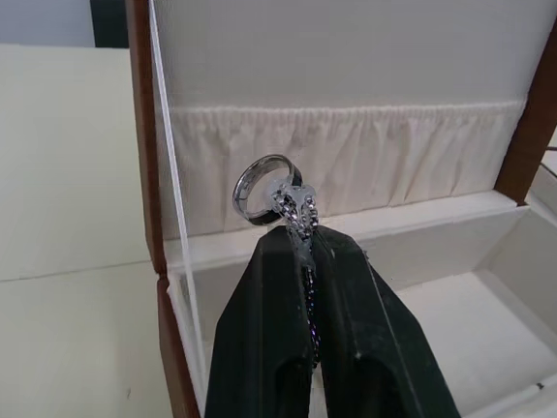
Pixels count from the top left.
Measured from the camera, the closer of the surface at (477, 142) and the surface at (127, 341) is the surface at (127, 341).
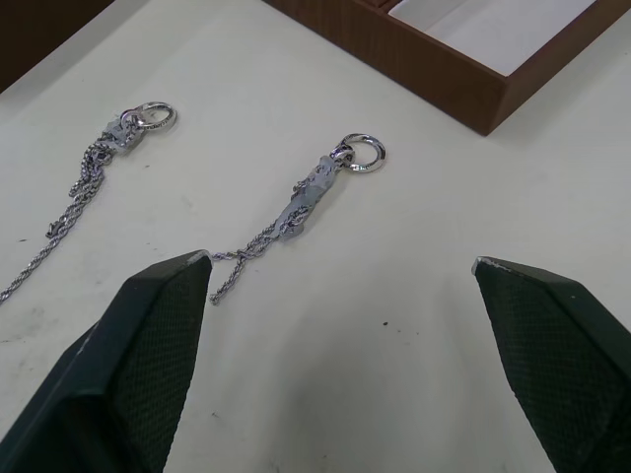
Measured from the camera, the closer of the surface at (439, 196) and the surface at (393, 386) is the surface at (393, 386).
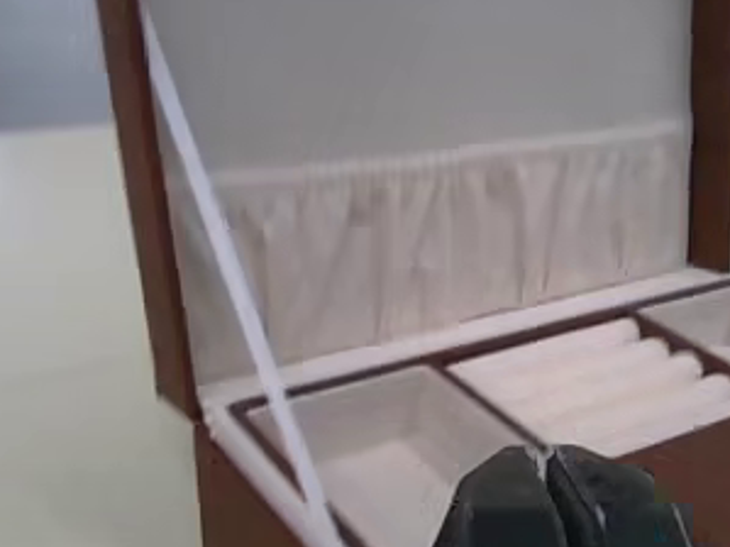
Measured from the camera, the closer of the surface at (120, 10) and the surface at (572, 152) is the surface at (120, 10).
